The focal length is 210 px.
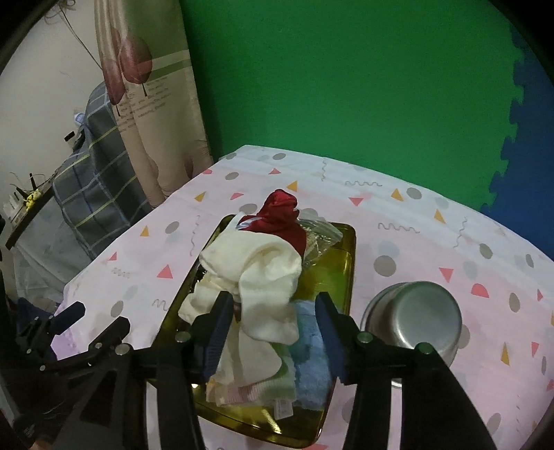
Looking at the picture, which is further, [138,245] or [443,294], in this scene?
[138,245]

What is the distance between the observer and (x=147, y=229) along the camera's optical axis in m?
0.381

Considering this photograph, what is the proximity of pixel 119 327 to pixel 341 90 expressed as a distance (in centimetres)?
48.4

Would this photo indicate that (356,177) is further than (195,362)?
Yes

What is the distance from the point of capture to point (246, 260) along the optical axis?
11.8 cm

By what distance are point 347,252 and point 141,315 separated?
28.7 centimetres

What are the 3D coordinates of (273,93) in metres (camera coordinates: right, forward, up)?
(-0.001, 0.416, 0.343)

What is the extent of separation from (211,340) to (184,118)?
59.2 centimetres

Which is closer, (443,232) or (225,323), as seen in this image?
(225,323)

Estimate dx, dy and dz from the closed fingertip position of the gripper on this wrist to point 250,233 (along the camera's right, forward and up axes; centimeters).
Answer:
(-1.5, 0.2, 4.0)

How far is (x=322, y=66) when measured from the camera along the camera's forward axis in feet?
0.995

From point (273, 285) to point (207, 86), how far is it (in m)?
0.673

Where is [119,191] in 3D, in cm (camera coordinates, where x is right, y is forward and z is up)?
(-55.8, 60.8, 17.2)

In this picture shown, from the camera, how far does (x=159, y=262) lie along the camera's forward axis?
31.4 cm

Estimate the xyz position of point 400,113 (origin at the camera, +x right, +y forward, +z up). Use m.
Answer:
(0.225, 0.278, 0.222)

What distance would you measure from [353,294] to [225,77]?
607 mm

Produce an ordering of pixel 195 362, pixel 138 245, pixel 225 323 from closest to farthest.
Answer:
pixel 195 362
pixel 225 323
pixel 138 245

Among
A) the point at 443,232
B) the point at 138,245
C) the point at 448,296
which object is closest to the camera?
the point at 448,296

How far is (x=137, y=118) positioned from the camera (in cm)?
35.9

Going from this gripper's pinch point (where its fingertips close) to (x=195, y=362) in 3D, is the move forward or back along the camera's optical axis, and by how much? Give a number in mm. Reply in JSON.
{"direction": "back", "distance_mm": 64}

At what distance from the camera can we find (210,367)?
0.069m

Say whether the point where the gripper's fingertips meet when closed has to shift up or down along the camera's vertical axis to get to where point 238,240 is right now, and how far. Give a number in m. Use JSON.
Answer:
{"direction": "up", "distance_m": 0.036}

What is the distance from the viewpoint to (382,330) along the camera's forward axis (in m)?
0.171

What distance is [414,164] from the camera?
0.319 metres

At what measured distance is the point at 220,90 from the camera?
0.498 m

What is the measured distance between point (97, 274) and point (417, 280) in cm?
54.8

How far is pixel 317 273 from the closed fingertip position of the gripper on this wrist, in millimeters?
93
